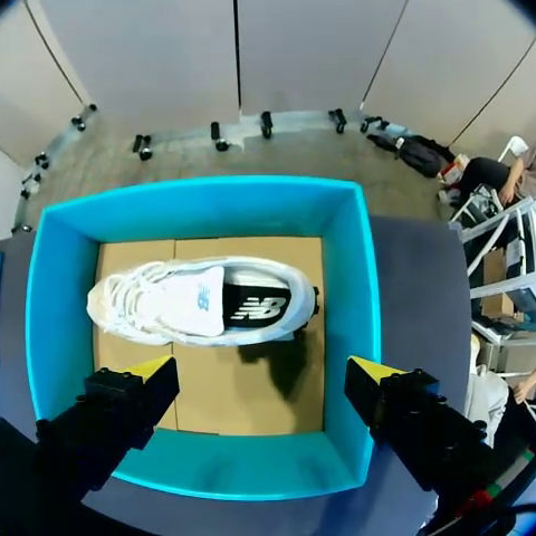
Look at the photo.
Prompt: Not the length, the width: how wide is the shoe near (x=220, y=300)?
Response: around 3.2 inches

